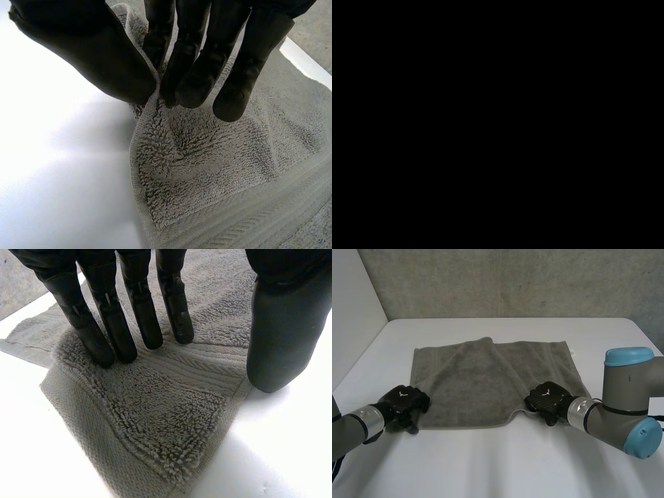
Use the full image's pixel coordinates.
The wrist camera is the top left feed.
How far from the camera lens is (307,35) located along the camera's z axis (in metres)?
0.574

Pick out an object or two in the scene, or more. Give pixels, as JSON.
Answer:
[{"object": "towel", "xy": [207, 171]}]

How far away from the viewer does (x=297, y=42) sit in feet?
1.954

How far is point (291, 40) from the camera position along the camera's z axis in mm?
606

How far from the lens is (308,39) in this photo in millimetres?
572

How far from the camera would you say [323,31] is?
21.39 inches

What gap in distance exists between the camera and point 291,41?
597 mm
